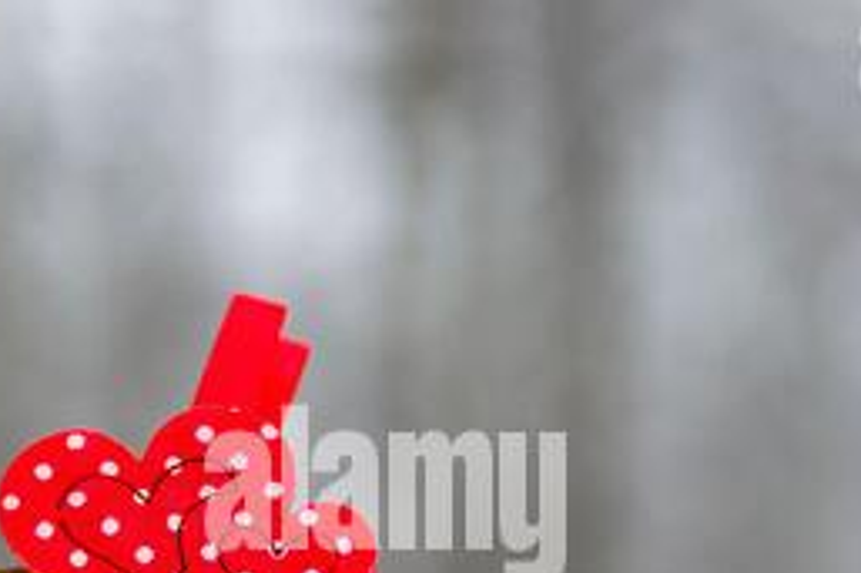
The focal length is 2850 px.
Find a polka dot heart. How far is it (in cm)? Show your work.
Position in the image: (192, 511)
Edge pixels: (5, 537), (356, 514)
Apparent span = sqrt((356 - 5)^2 + (537 - 514)^2) = 352 px
Real span ≈ 3.3 cm
Depth = focal length * real span / apparent span = 2850 * 3.3 / 352 = 26.7 cm
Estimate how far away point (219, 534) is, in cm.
26.6
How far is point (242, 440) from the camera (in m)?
0.27
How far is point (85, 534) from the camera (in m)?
0.27
